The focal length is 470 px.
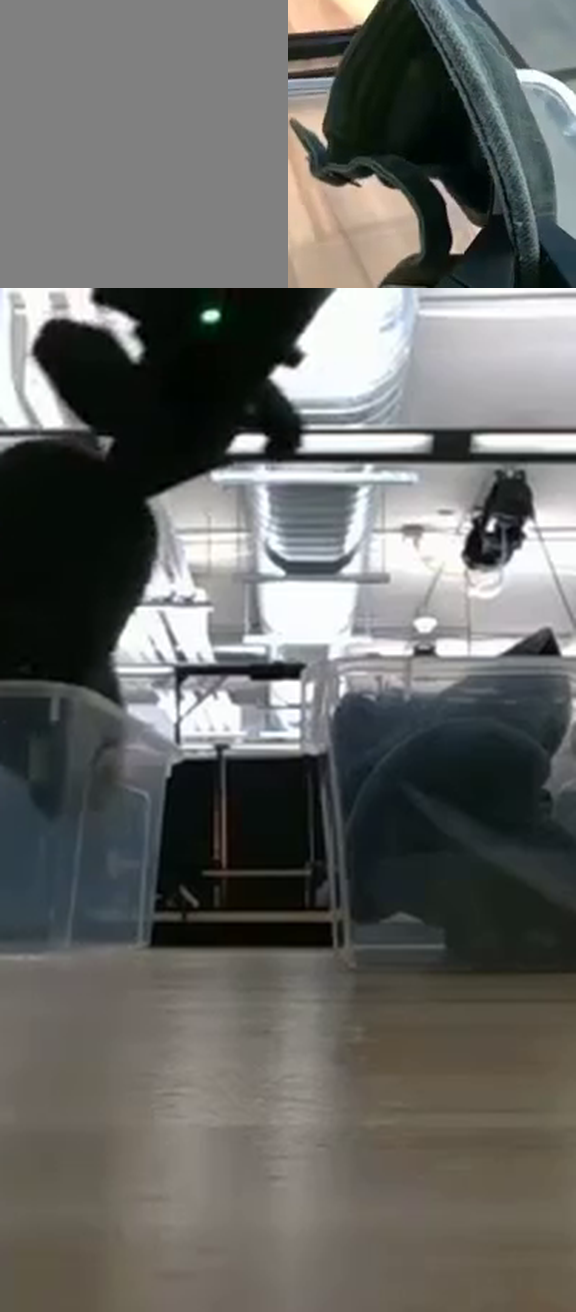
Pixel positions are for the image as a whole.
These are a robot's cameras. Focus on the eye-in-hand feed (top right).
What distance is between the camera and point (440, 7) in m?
0.10

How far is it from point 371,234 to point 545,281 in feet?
1.10

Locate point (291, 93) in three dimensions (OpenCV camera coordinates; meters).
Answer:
(-0.136, -0.049, 0.479)

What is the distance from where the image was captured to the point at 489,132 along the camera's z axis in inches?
3.60

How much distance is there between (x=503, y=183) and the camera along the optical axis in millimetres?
90

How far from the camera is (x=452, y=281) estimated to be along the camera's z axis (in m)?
0.07

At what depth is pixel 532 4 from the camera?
2476mm

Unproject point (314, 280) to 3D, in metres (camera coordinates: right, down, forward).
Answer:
(-0.090, 0.106, 0.368)

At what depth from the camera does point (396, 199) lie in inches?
17.13

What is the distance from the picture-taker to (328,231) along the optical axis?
39.8cm

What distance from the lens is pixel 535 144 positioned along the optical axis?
0.11 meters

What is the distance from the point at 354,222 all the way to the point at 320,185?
0.05 metres
